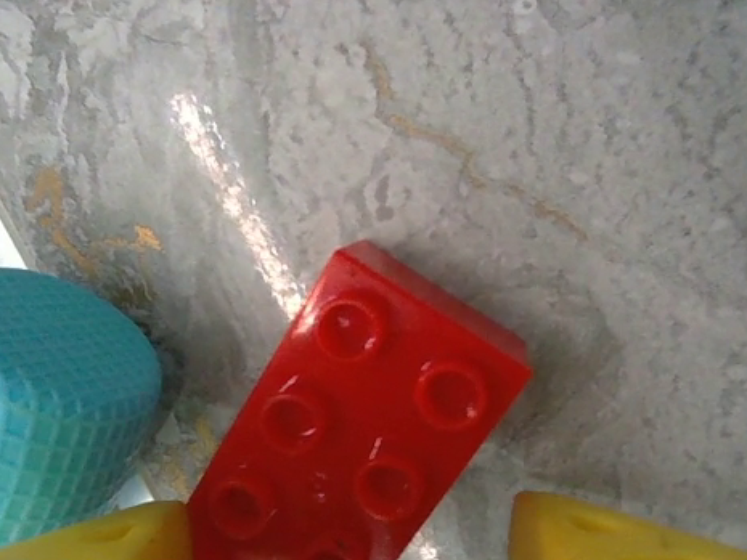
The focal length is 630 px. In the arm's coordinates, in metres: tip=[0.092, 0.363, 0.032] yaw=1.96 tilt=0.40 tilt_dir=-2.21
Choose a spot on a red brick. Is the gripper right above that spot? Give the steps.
Red brick: at (360, 435)
Spot straight below the gripper: (353, 526)
Error right in the image ≈ 0.002 m
Error up in the image ≈ 0.015 m
Image right, in the arm's axes = (cos(yaw), sin(yaw)) = (cos(1.96), sin(1.96)) = (-0.379, 0.925)
Image up, in the arm's axes = (-sin(yaw), cos(yaw)) = (-0.925, -0.379)
Move = error right * image right + error up * image up = 0.002 * (-0.379, 0.925) + 0.015 * (-0.925, -0.379) = (-0.015, -0.004) m
Goal = tip + move = (0.092, 0.363) + (-0.015, -0.004) = (0.077, 0.359) m
Distance to move = sqrt((-0.015)^2 + (-0.004)^2) = 0.016 m
Lined up (within 0.02 m)? 0.016 < 0.02, so yes
